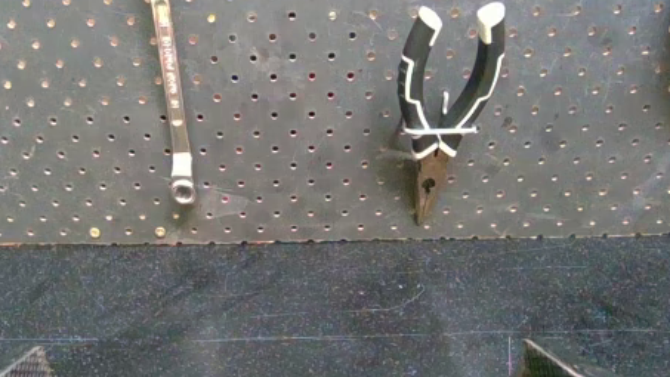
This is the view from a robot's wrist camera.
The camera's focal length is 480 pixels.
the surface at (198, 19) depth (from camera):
296 mm
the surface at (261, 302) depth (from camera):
318 mm
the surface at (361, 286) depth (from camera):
338 mm
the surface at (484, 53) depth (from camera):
287 mm
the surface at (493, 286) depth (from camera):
347 mm
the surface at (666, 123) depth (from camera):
367 mm
